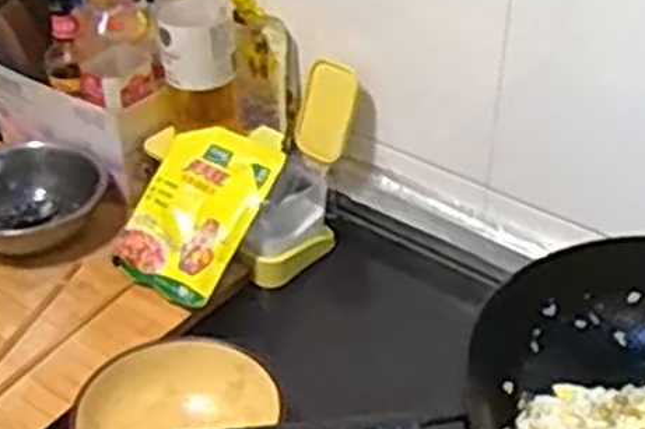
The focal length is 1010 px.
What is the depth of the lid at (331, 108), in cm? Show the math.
Edge pixels: (337, 63), (315, 163)
Actual span ≈ 11.3 cm
Apparent span = √((337 − 315)² + (163 − 63)²) = 102 px
Distance from the camera = focal length × actual span / apparent span = 1010 × 11.3 / 102 = 111.9 cm
